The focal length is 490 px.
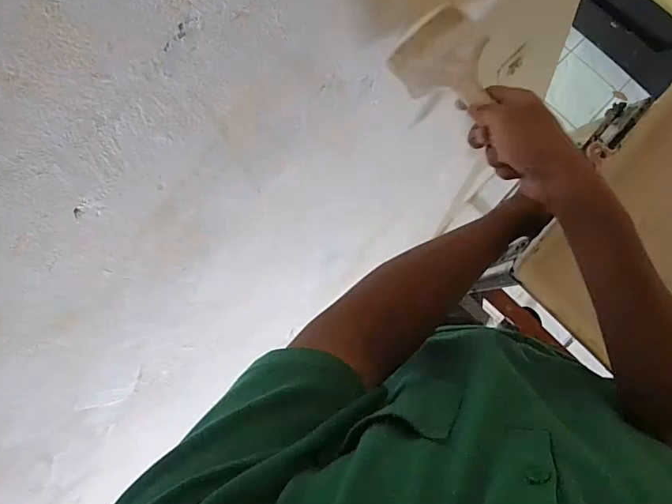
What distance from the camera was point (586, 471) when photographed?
0.202m

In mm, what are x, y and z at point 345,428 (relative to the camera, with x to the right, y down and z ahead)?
(3, 96, 252)

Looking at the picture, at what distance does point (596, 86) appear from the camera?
176.8 cm

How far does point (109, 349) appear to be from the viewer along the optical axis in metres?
0.486

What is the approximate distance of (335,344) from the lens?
1.237 ft

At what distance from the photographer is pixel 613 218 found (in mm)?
304

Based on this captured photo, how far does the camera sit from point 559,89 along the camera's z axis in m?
1.918

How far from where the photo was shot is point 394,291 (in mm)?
399

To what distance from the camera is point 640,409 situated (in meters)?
0.283

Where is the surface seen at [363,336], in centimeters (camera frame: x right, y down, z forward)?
(2.2, 6.8, 38.5)

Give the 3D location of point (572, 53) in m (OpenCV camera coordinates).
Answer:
(0.978, -0.897, 1.809)

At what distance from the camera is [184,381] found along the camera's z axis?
0.744 metres
